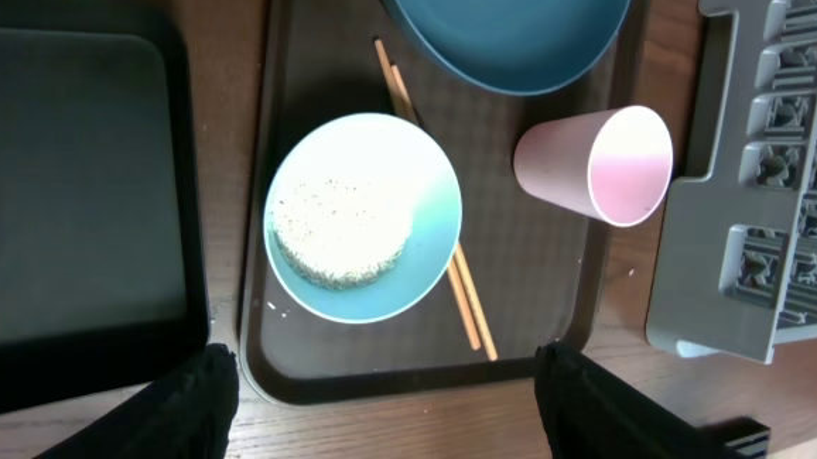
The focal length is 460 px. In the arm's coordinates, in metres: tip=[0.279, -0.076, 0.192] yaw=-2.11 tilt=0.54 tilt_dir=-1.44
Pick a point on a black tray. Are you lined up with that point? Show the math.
Black tray: at (69, 315)
Where the gripper would land: (236, 221)
Offset right in the picture ≈ -0.089 m
Offset up in the picture ≈ -0.046 m
Picture right, in the arm's axes = (cos(yaw), sin(yaw)) = (cos(-2.11), sin(-2.11)) = (-0.513, -0.858)
Picture up, in the arm's axes = (-sin(yaw), cos(yaw)) = (0.858, -0.513)
Move = offset right × picture right + offset up × picture up = -0.089 × (-0.513, -0.858) + (-0.046) × (0.858, -0.513) = (0.006, 0.100) m
Goal = tip + move = (0.279, -0.076) + (0.006, 0.100) = (0.285, 0.024) m
Distance to move = √(0.006² + 0.100²) = 0.100 m
Lined up (within 0.02 m)? 0.100 ≥ 0.02, so no
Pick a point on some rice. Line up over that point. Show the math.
Rice: at (342, 223)
Where the gripper would land: (236, 221)
Offset right in the picture ≈ 0.063 m
Offset up in the picture ≈ -0.004 m
Picture right, in the arm's axes = (cos(yaw), sin(yaw)) = (cos(-2.11), sin(-2.11)) = (-0.513, -0.858)
Picture up, in the arm's axes = (-sin(yaw), cos(yaw)) = (0.858, -0.513)
Move = offset right × picture right + offset up × picture up = 0.063 × (-0.513, -0.858) + (-0.004) × (0.858, -0.513) = (-0.036, -0.052) m
Goal = tip + move = (0.279, -0.076) + (-0.036, -0.052) = (0.243, -0.128) m
Distance to move = √((-0.036)² + (-0.052)²) = 0.063 m
Already lined up (within 0.02 m)? 0.063 ≥ 0.02, so no
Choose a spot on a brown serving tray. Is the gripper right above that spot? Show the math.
Brown serving tray: at (317, 360)
Where the gripper would land: (236, 221)
Offset right in the picture ≈ 0.049 m
Offset up in the picture ≈ -0.099 m
Picture right, in the arm's axes = (cos(yaw), sin(yaw)) = (cos(-2.11), sin(-2.11)) = (-0.513, -0.858)
Picture up, in the arm's axes = (-sin(yaw), cos(yaw)) = (0.858, -0.513)
Move = offset right × picture right + offset up × picture up = 0.049 × (-0.513, -0.858) + (-0.099) × (0.858, -0.513) = (-0.110, 0.009) m
Goal = tip + move = (0.279, -0.076) + (-0.110, 0.009) = (0.169, -0.067) m
Distance to move = √((-0.110)² + 0.009²) = 0.110 m
Lined up (within 0.02 m)? 0.110 ≥ 0.02, so no
